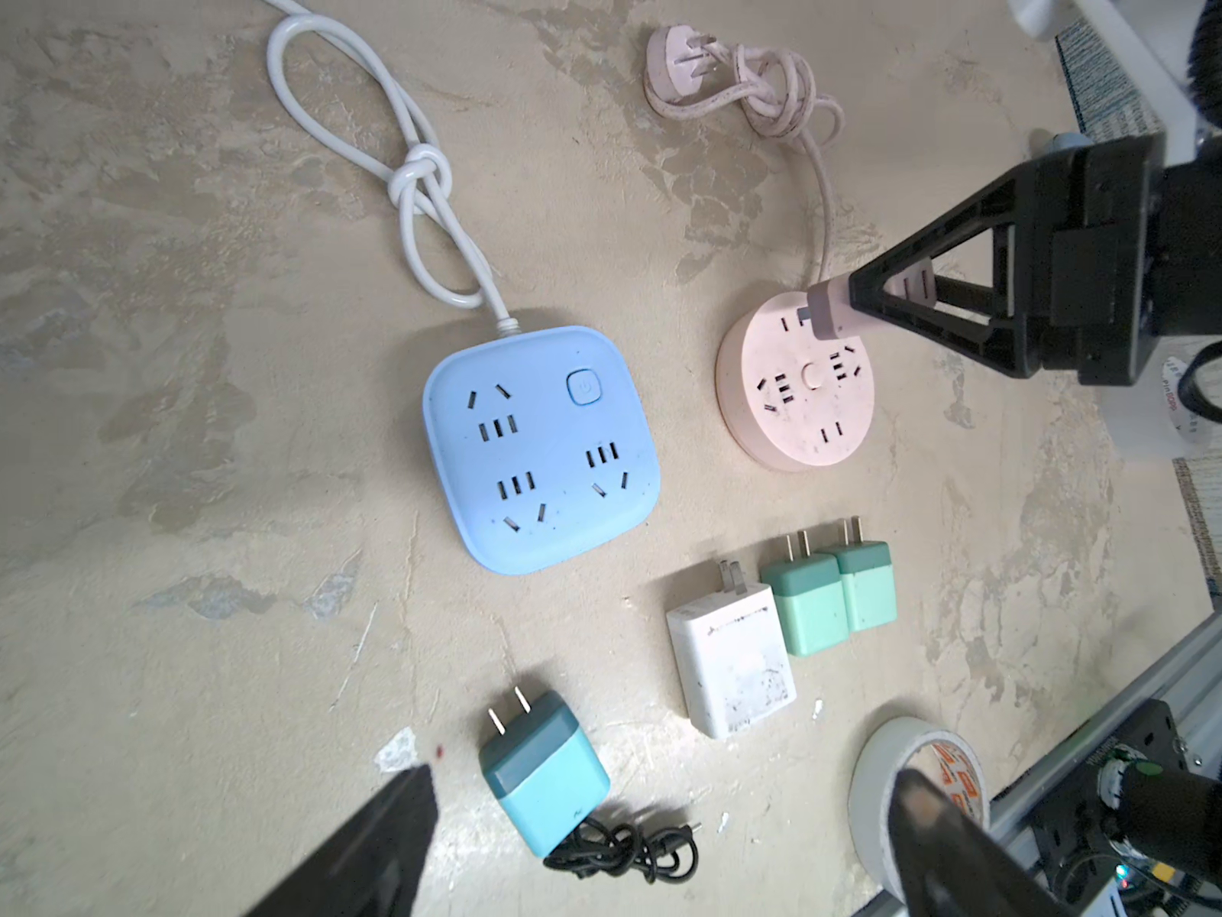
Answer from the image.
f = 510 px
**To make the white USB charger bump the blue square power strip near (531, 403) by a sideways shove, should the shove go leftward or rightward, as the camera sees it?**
Leftward.

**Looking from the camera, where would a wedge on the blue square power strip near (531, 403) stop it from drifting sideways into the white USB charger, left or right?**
Right.

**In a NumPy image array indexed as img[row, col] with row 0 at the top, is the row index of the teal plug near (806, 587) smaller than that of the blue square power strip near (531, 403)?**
No.

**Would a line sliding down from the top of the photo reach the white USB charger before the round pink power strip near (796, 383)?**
No.

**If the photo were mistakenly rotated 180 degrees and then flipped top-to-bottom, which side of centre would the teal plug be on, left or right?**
Left.

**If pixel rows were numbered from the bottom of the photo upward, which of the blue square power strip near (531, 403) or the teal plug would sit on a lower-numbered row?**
The teal plug.

